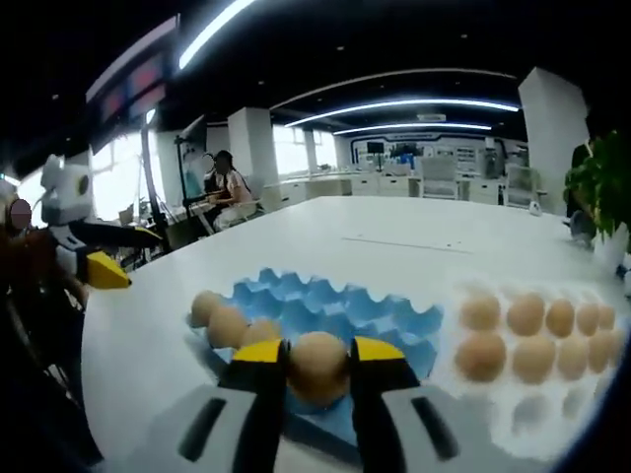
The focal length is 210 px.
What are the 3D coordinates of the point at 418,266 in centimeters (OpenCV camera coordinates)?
(16.0, 3.6, 30.2)

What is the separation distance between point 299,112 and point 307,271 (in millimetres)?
5661

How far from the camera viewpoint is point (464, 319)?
0.446ft

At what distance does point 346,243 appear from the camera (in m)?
0.43

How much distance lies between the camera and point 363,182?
257.3cm

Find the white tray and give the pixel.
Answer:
(551,414)

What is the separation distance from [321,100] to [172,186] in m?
3.92

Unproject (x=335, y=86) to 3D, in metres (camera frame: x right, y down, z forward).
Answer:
(0.341, -3.068, 3.157)

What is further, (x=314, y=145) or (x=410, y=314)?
(x=314, y=145)

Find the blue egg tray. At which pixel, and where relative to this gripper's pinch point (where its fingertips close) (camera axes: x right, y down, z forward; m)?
(340, 307), offset (0.009, 0.002, 0.051)

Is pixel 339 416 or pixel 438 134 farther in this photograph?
pixel 438 134

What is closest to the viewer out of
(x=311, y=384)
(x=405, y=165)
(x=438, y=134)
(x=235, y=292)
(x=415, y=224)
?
(x=311, y=384)

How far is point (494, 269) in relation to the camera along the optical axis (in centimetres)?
24.6

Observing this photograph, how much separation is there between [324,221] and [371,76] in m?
3.80

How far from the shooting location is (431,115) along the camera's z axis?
4.51 metres

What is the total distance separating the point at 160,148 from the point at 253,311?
194.98 inches

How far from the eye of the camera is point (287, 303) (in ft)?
0.65

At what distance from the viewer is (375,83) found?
10.113ft

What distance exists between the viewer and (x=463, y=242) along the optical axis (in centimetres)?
35.7
